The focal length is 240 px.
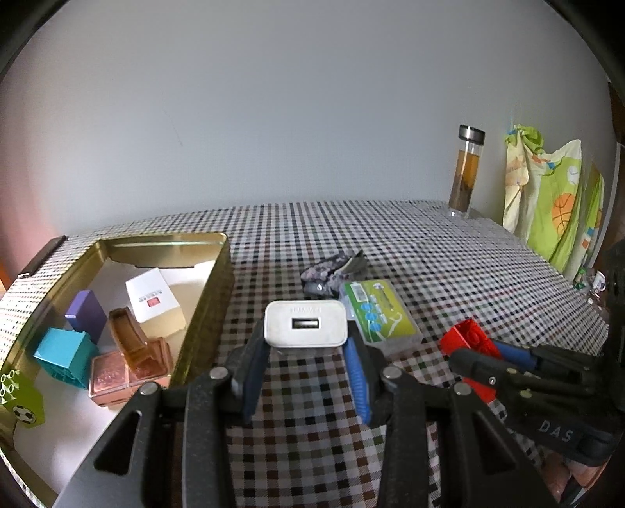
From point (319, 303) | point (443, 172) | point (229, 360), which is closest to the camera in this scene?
point (229, 360)

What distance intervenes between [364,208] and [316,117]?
20.4 centimetres

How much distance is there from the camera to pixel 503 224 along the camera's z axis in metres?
0.501

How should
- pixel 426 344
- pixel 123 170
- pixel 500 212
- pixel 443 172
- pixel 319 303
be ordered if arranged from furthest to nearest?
pixel 500 212 > pixel 443 172 > pixel 123 170 > pixel 426 344 > pixel 319 303

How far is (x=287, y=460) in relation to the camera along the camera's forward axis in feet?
0.353

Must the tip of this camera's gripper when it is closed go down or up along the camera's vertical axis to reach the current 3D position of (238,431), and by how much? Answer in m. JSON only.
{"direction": "down", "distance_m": 0.071}

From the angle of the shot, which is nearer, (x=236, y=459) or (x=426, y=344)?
(x=236, y=459)

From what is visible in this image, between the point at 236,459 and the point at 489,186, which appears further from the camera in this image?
the point at 489,186

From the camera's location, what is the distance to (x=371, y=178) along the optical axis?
0.476m

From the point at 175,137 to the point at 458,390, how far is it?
1.663 ft

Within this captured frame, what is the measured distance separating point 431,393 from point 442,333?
0.151 meters

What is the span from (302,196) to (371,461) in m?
0.455

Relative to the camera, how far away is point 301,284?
24.4 cm

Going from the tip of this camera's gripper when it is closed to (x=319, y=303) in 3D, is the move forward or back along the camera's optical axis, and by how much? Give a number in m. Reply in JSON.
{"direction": "back", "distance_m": 0.019}

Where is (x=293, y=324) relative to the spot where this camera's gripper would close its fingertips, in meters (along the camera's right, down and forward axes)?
(-0.006, -0.008, -0.024)

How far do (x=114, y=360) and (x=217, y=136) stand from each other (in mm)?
399

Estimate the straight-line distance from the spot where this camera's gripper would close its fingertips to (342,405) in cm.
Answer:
6.5

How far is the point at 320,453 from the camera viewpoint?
112 mm

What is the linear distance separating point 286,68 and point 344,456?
524mm

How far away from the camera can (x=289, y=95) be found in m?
0.355

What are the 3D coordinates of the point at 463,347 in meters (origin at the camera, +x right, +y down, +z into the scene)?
(0.104, 0.054, 0.126)

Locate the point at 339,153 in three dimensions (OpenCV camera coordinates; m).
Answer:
(0.067, -0.226, 0.435)

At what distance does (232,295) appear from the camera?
233mm

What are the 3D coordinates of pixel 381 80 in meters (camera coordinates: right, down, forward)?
(0.153, -0.376, 0.355)

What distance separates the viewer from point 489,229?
0.423 metres

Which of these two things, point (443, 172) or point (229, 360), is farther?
point (443, 172)

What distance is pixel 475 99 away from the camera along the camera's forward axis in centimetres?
38.3
